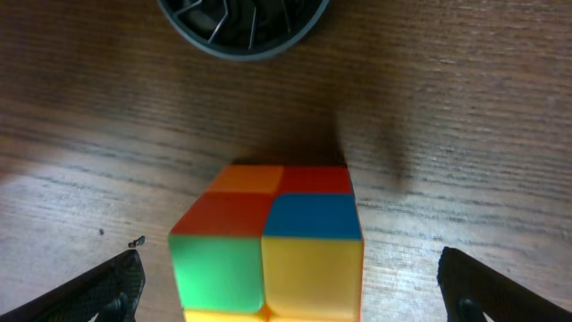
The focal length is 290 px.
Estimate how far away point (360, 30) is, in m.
0.097
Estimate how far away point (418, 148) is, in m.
0.108
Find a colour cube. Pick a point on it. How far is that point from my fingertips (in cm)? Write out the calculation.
Where the fingertips would meet: pixel (282, 266), depth ≈ 9.5 cm
Colour cube: pixel (266, 241), depth ≈ 7.2 cm
Ahead = object depth − fingertip depth = 7.2 − 9.5 = -2.3 cm
Right of the fingertips ≈ -0.4 cm
Down from the fingertips ≈ -1.5 cm
Total distance = √(ahead² + right² + down²) = √((-2.3)² + (-0.4)² + (-1.5)²) = 2.8 cm
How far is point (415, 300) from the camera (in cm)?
13.1
